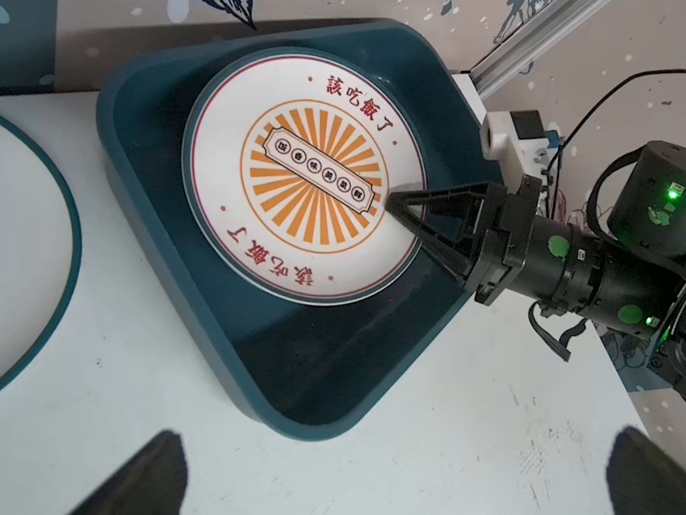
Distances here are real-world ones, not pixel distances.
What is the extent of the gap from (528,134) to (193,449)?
1.023ft

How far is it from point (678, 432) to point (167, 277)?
719 mm

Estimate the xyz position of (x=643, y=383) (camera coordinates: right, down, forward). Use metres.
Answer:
(0.448, 0.174, 0.639)

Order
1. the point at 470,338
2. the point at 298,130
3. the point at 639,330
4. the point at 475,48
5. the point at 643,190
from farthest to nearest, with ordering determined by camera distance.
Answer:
the point at 475,48 > the point at 470,338 > the point at 298,130 > the point at 639,330 > the point at 643,190

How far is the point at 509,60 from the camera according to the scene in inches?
24.28

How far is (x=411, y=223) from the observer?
1.087ft

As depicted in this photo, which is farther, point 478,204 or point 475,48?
point 475,48

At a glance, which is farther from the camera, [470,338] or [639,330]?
[470,338]

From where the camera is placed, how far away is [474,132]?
46.5 centimetres

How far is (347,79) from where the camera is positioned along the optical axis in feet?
1.201

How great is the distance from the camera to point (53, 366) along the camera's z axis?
0.909ft

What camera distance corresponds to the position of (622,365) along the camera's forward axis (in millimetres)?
657

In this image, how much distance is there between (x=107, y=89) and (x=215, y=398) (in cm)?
19.0

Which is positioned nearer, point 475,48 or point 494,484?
point 494,484

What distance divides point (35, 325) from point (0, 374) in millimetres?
25

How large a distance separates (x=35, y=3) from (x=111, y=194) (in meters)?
0.114

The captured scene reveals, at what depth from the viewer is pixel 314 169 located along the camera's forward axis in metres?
0.346

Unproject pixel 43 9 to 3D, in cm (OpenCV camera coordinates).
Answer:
(-18.1, -14.2, 27.7)

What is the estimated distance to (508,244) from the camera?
0.904 feet

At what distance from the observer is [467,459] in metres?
0.413

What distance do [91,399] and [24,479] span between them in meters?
0.041

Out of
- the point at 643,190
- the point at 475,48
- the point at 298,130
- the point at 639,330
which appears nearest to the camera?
the point at 643,190

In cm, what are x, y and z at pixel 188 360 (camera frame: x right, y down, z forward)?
(-9.8, 6.0, 31.4)
